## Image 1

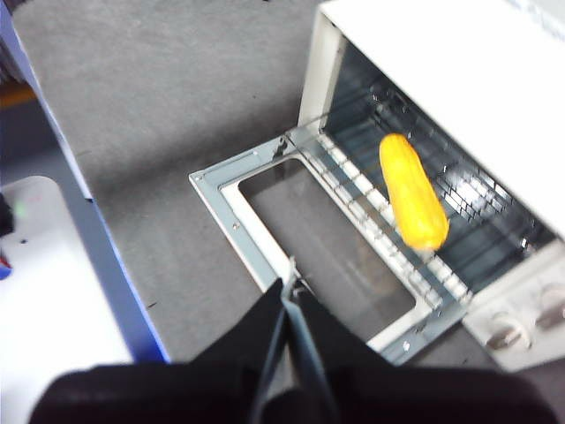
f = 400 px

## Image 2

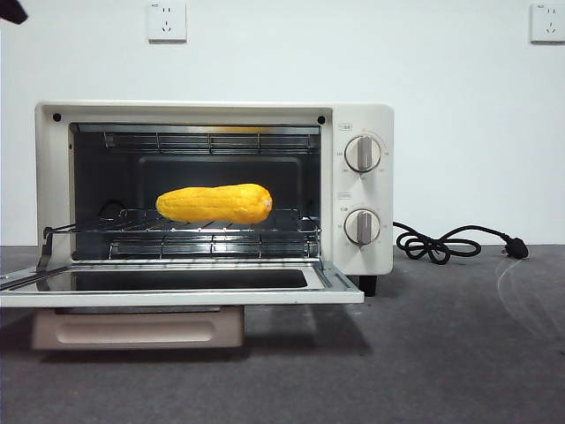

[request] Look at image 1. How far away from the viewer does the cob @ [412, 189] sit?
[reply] 37.9 cm
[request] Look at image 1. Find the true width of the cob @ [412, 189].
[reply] 4.2 cm
